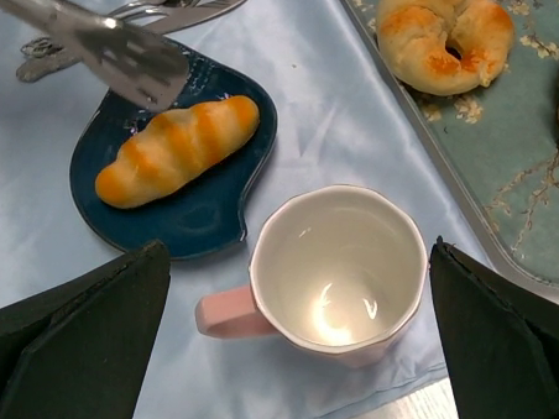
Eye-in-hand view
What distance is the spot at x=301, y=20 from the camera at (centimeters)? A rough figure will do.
In this image, the depth of the spot at x=301, y=20 is roughly 43 centimeters.
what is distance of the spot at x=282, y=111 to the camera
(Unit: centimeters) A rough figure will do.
Looking through the camera, the spot at x=282, y=111 is about 40 centimeters away.
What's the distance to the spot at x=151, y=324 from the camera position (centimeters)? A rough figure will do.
The spot at x=151, y=324 sits 14 centimeters from the camera.
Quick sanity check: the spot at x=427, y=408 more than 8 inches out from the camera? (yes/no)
yes
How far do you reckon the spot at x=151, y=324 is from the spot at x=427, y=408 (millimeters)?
The spot at x=427, y=408 lies at a distance from the spot at x=151, y=324 of about 218 millimeters.
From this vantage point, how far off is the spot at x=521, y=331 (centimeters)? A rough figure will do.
The camera sees the spot at x=521, y=331 at a depth of 8 centimeters.
